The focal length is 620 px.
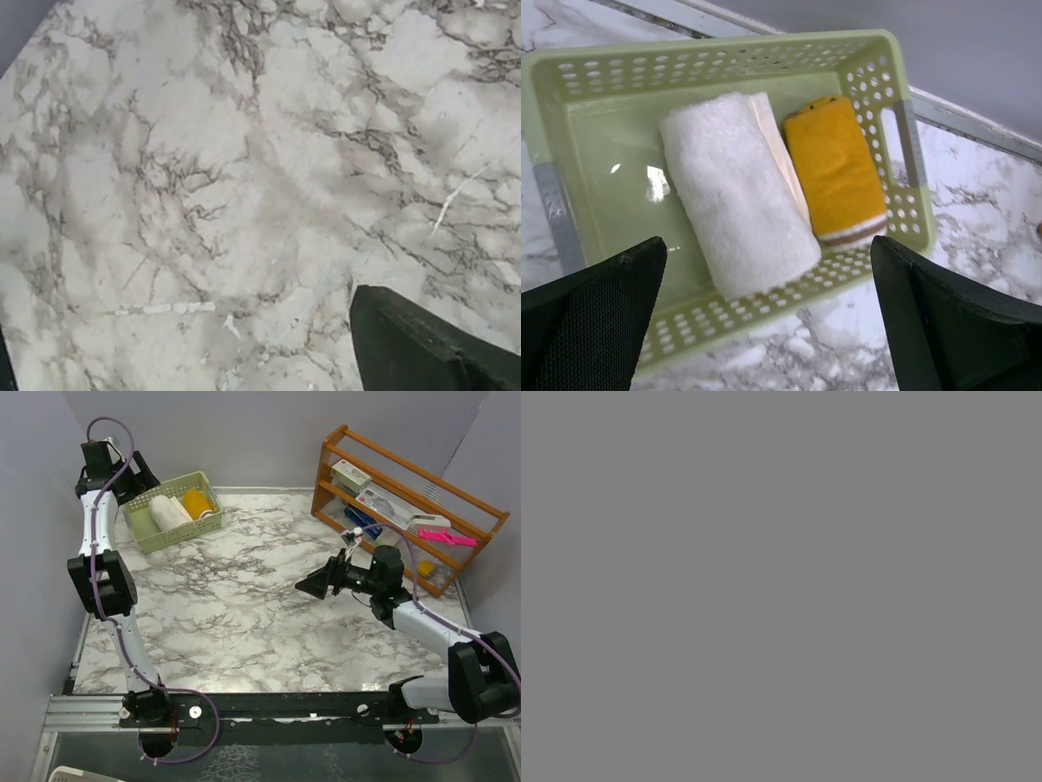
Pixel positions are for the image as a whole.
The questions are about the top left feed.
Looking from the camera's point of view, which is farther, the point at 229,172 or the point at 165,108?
the point at 165,108

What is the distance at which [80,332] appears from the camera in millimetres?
435

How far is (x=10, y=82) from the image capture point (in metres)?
0.68

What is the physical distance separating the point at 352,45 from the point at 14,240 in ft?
1.12

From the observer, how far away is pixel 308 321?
330 millimetres

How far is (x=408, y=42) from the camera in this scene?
1.199 feet

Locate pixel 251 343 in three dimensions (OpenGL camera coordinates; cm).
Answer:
(-0.5, -8.2, -34.5)

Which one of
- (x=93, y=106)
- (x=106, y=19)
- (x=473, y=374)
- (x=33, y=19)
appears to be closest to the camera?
(x=473, y=374)

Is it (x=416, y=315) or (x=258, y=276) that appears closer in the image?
(x=416, y=315)

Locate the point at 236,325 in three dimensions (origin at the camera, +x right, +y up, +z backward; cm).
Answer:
(-1.5, -7.5, -35.6)

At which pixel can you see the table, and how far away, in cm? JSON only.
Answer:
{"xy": [390, 88], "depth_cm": 36.0}

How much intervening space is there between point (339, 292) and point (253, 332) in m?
0.06

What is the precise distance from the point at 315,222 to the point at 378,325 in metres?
0.22

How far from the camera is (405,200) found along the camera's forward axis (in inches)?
12.81

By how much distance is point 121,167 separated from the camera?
485mm

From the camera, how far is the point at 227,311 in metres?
0.36

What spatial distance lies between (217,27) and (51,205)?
0.21 meters

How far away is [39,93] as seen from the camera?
62.5cm
